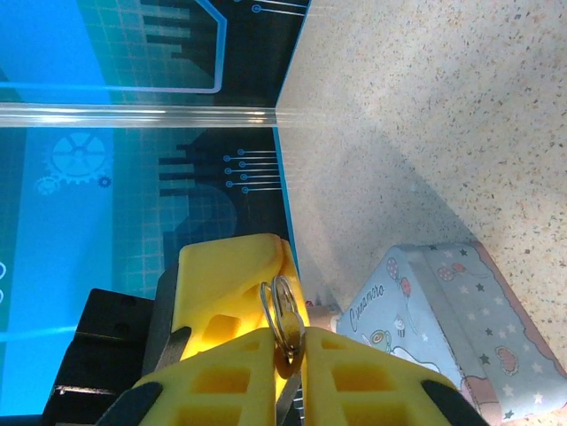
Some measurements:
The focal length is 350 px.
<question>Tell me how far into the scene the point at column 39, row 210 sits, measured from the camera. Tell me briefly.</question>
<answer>Estimated at 769 mm.</answer>
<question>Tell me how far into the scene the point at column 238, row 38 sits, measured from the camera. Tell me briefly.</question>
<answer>Estimated at 724 mm.</answer>
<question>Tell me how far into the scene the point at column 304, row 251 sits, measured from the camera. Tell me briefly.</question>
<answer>Estimated at 740 mm.</answer>
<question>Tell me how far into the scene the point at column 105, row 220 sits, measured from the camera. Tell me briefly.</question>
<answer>Estimated at 795 mm.</answer>
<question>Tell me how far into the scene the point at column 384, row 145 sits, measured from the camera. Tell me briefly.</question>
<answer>Estimated at 411 mm.</answer>
